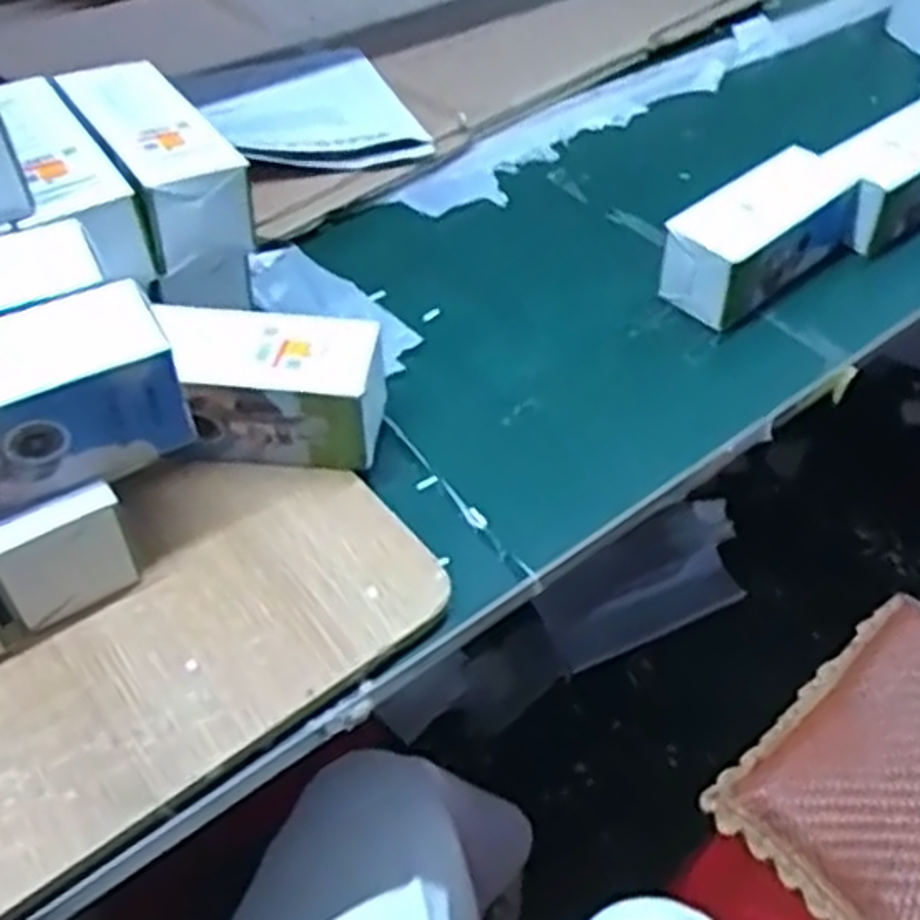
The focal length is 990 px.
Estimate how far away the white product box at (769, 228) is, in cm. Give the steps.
Edges: (665, 299), (840, 171)
True span ~ 18.2 cm
Span in pixels = sqrt((840 - 665)**2 + (299 - 171)**2) = 217 px
Depth = focal length * true span / span in pixels = 990 * 18.2 / 217 = 83.0 cm
